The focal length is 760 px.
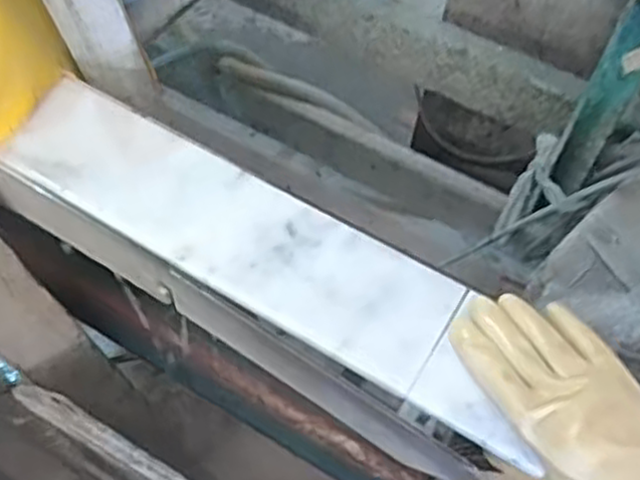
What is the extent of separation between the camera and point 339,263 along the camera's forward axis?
22.35 inches

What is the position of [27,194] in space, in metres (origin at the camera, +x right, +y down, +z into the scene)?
(-0.239, -0.037, 0.619)

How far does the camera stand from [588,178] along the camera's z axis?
3.366 feet

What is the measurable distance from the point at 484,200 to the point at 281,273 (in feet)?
2.86

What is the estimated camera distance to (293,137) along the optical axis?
5.046 ft

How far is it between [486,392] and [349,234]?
15.4 centimetres

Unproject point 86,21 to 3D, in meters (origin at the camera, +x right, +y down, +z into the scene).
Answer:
(-0.210, -0.197, 0.683)

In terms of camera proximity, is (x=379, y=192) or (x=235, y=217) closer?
(x=235, y=217)

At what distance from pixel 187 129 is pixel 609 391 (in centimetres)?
132.0

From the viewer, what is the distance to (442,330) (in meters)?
0.54

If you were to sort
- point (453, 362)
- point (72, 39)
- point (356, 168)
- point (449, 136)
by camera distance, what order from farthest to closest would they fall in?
point (449, 136), point (356, 168), point (72, 39), point (453, 362)

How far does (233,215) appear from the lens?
58.9 cm

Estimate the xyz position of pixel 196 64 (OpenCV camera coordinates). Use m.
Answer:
(-0.251, -0.356, 1.539)

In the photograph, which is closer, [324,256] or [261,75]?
[324,256]

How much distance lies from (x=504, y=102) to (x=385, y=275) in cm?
69.4

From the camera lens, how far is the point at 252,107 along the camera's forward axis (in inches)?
60.96

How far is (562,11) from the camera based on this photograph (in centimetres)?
130.3

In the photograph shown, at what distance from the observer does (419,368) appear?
1.733ft

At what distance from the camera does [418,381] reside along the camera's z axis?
0.52 m

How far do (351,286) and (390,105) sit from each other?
47.94 inches

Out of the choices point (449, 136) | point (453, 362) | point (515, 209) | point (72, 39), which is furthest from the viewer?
point (449, 136)

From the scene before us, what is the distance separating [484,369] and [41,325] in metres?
0.42

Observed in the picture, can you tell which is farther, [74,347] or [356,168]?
[356,168]
